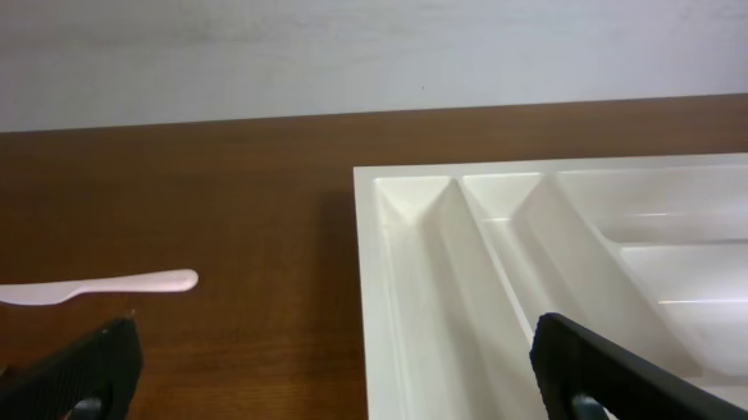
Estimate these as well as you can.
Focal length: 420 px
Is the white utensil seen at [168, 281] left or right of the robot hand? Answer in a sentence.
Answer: For alignment with the white utensil seen at [168, 281], the direction of travel is left.
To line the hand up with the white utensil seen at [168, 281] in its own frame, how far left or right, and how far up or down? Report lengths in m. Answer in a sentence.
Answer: The sideways and vertical offset from the gripper's axis to the white utensil seen at [168, 281] is 0.141m to the left and 0.144m down.
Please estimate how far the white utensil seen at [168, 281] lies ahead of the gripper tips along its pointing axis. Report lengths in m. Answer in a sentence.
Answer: The forward offset of the white utensil seen at [168, 281] from the gripper's fingertips along the gripper's axis is 0.202m.
